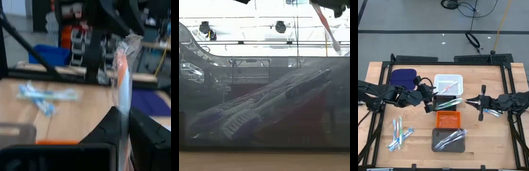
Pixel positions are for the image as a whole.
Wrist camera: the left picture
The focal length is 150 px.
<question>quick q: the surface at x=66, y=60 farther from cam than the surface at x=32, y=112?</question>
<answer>Yes</answer>
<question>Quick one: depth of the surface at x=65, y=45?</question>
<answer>About 263 cm</answer>
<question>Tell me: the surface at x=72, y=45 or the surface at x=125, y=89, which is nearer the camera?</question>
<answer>The surface at x=125, y=89</answer>
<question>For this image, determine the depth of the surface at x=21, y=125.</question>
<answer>About 34 cm</answer>
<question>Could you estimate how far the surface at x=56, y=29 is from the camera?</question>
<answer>About 255 cm</answer>
